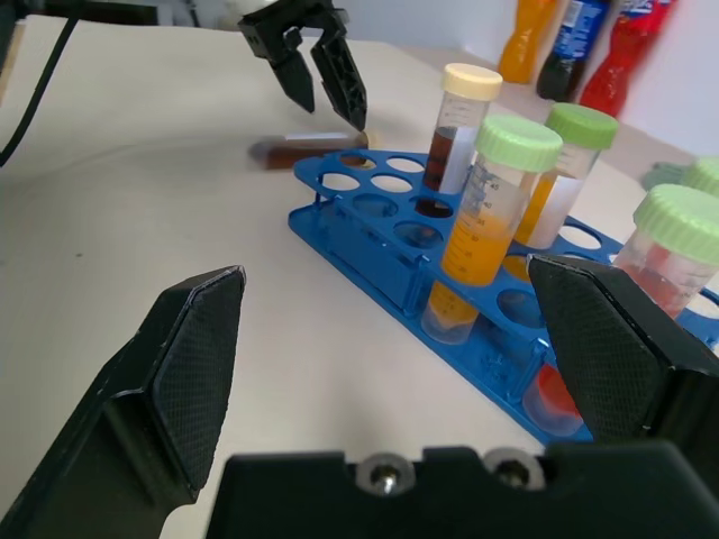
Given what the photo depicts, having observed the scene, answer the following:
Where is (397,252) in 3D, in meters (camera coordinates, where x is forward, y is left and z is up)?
(0.243, -0.023, 0.009)

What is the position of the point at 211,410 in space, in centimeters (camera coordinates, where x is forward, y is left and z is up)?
(7.8, 2.5, -2.5)

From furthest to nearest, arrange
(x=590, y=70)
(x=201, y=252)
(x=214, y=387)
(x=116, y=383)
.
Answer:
(x=590, y=70) > (x=201, y=252) > (x=214, y=387) > (x=116, y=383)

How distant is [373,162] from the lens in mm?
314

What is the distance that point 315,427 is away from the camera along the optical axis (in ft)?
0.63

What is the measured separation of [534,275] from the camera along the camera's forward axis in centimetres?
10.0

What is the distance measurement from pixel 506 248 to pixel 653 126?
0.59 m

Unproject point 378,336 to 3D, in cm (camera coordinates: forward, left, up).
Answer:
(24.2, -1.2, -3.7)

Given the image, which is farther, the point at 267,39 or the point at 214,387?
the point at 267,39

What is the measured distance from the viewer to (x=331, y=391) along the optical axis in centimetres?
20.8

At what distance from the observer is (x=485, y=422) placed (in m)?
0.21

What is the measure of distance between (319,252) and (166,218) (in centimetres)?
10.4

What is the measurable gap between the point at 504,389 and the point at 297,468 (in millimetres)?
195

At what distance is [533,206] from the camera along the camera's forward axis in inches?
9.65

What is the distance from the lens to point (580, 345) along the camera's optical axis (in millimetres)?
81

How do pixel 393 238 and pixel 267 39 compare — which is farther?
pixel 267 39

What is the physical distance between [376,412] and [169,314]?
150 mm

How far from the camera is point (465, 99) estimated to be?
25.0cm

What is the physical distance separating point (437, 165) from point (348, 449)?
179 millimetres

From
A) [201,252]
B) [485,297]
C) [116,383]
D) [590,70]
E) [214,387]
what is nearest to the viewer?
[116,383]

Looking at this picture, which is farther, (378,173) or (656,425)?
(378,173)

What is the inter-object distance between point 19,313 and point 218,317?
18.7cm

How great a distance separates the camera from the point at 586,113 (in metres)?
0.22
